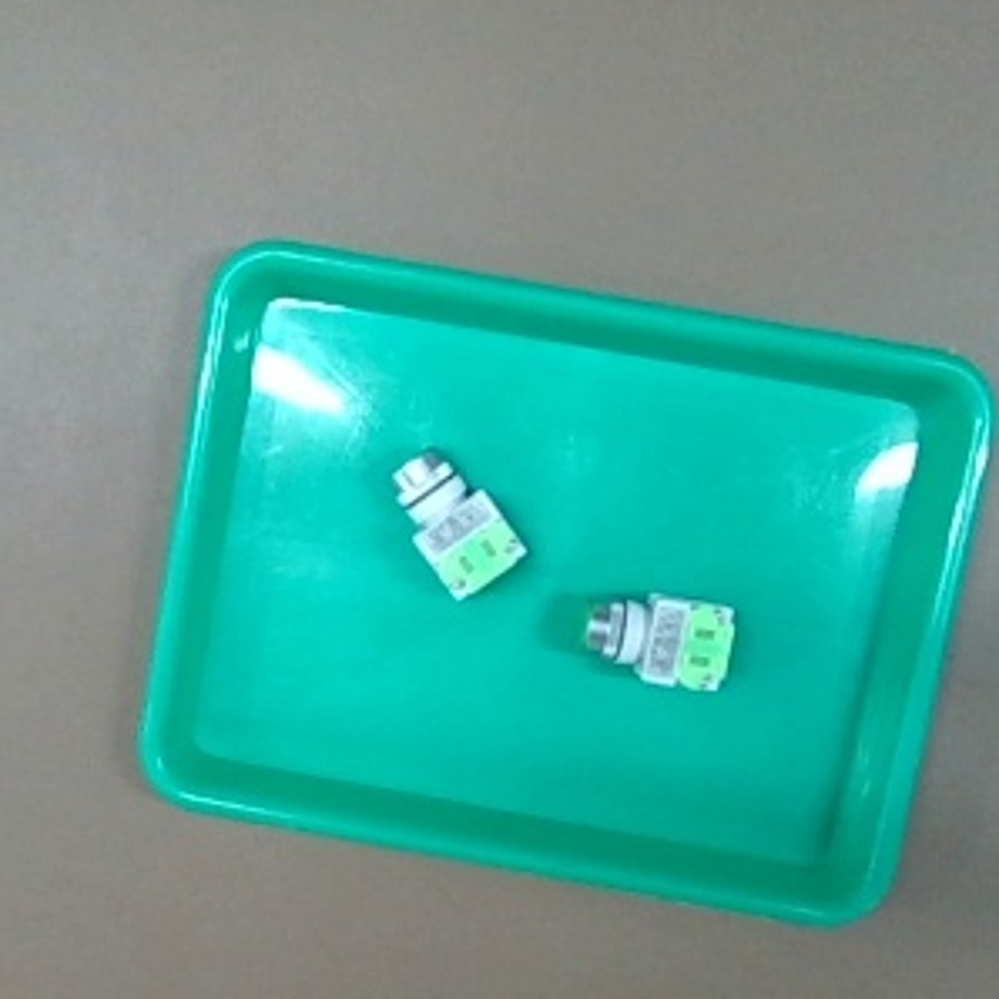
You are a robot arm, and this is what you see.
What's the green tray's width in millimeters?

336 millimetres

